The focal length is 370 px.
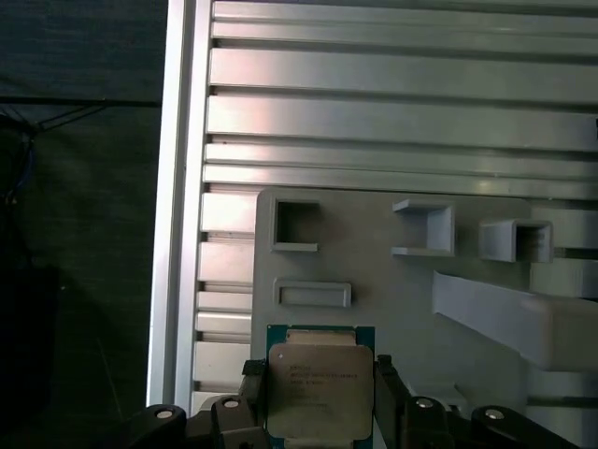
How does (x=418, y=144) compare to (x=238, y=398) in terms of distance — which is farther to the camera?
(x=418, y=144)

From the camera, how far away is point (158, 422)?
9.9 centimetres

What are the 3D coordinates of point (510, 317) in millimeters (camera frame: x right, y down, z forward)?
(105, 44, 181)

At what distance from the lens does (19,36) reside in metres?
1.188

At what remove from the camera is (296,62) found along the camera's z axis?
0.996 ft

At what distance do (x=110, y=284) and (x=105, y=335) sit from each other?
0.512ft

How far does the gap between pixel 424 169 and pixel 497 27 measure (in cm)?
13.4

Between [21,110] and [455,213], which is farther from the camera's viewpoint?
[21,110]

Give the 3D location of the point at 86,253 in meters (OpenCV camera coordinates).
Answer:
(-0.661, 0.080, 1.154)

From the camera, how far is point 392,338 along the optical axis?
11.37 inches

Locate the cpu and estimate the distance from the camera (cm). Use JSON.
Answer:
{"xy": [320, 388], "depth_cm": 14.9}

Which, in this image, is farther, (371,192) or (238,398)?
(371,192)

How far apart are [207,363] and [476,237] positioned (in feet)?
0.776

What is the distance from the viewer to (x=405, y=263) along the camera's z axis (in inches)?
11.45

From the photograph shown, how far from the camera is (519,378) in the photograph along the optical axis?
28.9 centimetres

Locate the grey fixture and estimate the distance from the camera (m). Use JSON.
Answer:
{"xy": [402, 299], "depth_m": 0.290}

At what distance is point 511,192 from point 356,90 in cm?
15.1

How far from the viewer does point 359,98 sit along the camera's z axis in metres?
0.303

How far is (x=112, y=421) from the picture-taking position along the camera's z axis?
1.127 metres
